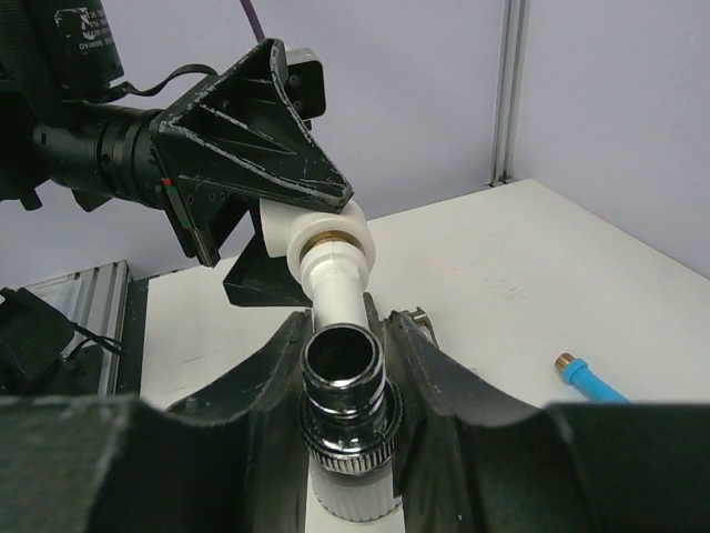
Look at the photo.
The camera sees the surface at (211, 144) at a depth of 6.9 in.
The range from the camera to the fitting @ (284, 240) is 7.3 in.
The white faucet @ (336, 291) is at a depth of 5.5 in.
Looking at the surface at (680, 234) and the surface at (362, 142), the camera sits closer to the surface at (680, 234).
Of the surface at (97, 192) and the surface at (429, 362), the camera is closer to the surface at (429, 362).
